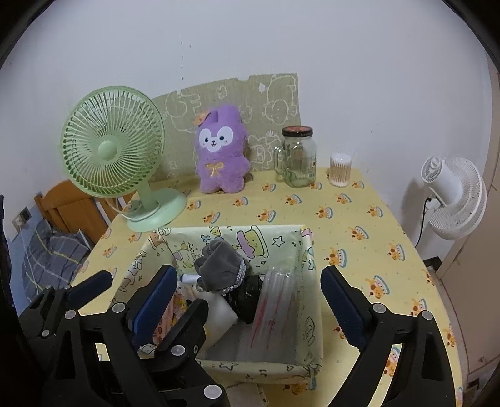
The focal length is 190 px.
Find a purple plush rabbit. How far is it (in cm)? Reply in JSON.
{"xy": [220, 150], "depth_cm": 43.5}
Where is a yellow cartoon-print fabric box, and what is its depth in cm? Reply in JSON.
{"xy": [308, 250], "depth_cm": 17.6}
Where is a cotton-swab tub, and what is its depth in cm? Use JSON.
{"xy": [341, 169], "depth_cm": 41.7}
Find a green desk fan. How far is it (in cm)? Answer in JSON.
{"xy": [116, 153], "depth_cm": 26.1}
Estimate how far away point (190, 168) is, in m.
0.57
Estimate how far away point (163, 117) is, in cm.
47.5
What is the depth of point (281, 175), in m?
0.51
